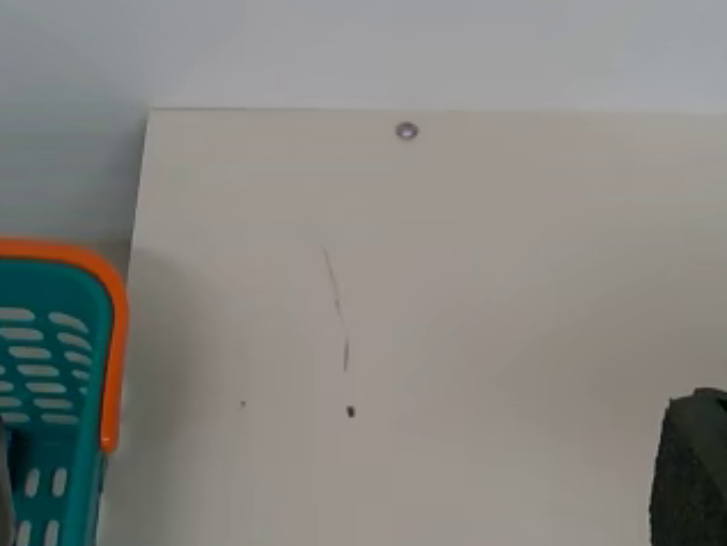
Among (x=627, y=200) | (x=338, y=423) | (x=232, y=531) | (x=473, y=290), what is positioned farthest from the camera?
(x=627, y=200)

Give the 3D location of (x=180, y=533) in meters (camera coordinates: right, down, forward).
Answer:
(-0.092, 0.130, 0.441)

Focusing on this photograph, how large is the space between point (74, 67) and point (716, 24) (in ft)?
1.318

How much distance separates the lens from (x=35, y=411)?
0.589 m

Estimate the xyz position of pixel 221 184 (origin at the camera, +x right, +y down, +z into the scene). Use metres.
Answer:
(-0.088, -0.054, 0.568)

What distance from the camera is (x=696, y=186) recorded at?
0.583 metres

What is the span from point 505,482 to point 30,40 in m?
0.382

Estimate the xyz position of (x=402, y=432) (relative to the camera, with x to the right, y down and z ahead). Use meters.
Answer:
(0.021, 0.086, 0.476)

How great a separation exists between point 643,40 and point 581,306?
179 millimetres

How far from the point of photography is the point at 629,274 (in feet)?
1.774

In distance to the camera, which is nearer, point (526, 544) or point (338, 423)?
point (526, 544)

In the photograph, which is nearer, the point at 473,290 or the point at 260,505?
the point at 260,505

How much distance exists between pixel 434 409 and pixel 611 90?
0.262 metres

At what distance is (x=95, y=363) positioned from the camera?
1.404 feet

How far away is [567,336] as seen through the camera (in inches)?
20.24

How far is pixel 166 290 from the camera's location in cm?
52.2

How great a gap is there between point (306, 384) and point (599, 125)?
0.909 feet

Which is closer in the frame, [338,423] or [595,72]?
[338,423]

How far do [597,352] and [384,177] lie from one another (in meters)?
0.173

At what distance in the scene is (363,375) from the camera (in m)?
0.495

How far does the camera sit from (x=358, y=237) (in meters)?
0.548

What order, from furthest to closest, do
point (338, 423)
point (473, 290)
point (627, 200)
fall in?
1. point (627, 200)
2. point (473, 290)
3. point (338, 423)

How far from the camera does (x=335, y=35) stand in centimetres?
56.0
